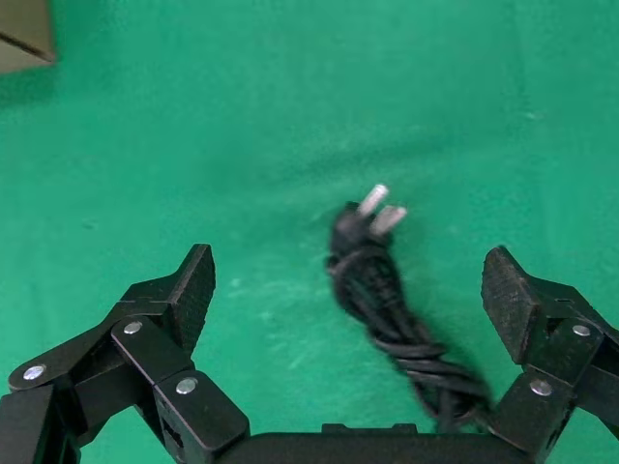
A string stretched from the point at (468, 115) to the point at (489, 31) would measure 49 mm.
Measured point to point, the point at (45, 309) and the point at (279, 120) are 205 mm apart.
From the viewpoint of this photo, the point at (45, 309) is 291 mm away.
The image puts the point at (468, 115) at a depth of 239 mm.
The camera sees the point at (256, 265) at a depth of 263 mm.
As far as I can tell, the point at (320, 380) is 258 mm from the camera.
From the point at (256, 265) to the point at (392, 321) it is 89 mm.
